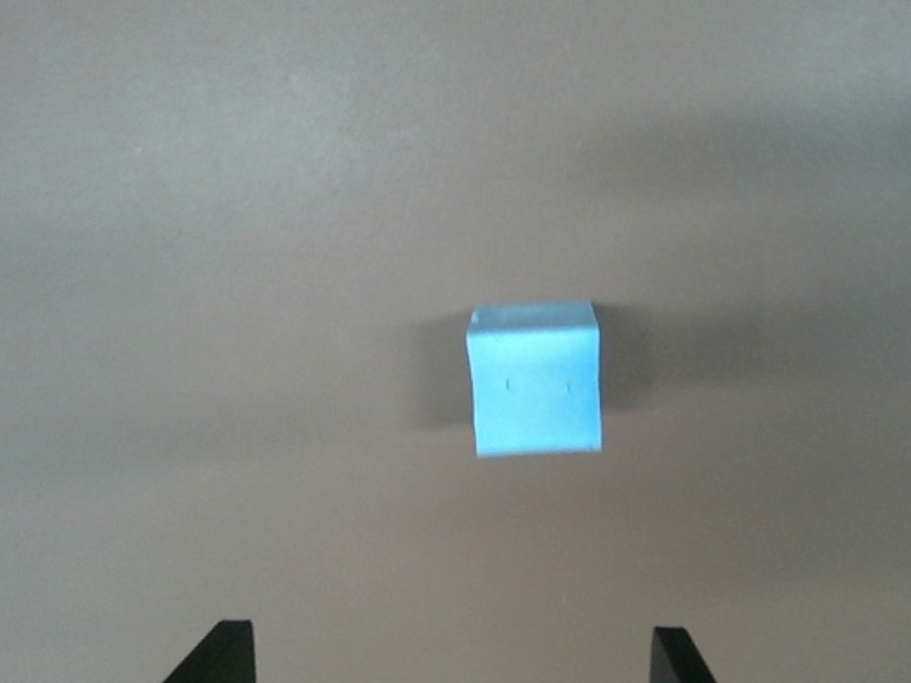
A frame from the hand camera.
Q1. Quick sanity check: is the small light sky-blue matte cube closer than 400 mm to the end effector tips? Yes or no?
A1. Yes.

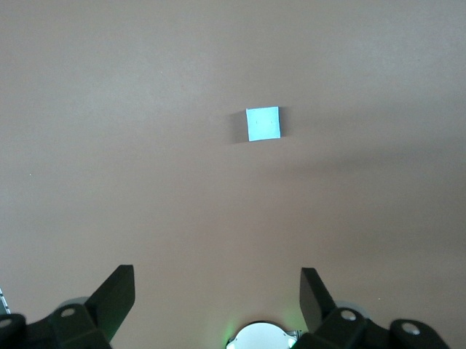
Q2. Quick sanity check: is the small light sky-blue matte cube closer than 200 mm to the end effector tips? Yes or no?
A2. No.

